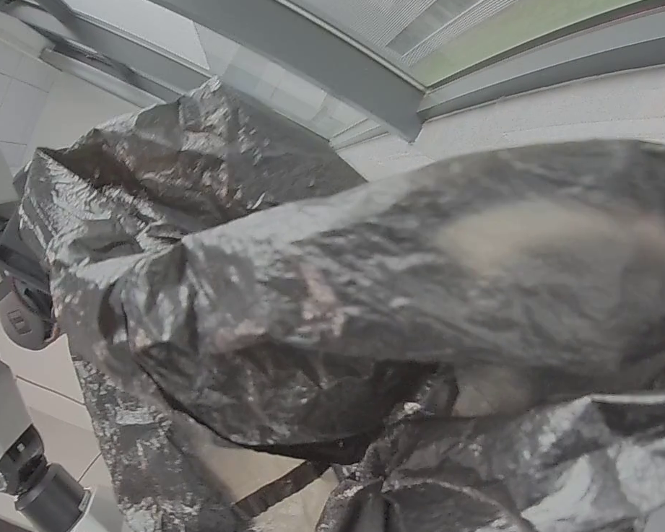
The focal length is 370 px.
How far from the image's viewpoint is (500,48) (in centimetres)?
69.2

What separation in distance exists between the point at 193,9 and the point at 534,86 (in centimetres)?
87.9

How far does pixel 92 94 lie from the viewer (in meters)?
3.447

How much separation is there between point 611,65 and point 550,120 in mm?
140

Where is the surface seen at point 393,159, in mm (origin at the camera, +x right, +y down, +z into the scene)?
(199, -355, 1220)

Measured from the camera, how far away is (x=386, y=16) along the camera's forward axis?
0.802m

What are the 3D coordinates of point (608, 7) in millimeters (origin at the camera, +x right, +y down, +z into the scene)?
(407, -410, 416)

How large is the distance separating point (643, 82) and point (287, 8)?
2.960 ft

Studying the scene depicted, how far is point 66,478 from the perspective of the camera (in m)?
0.374

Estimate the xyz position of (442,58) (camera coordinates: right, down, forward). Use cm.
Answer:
(26.6, -53.0, 85.7)

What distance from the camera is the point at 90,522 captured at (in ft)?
1.141

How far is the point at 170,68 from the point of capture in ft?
7.517

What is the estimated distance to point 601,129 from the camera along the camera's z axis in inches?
17.20

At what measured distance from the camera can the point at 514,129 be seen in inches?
25.29

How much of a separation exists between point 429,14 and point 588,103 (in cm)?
42.3

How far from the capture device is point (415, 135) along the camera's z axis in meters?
1.106
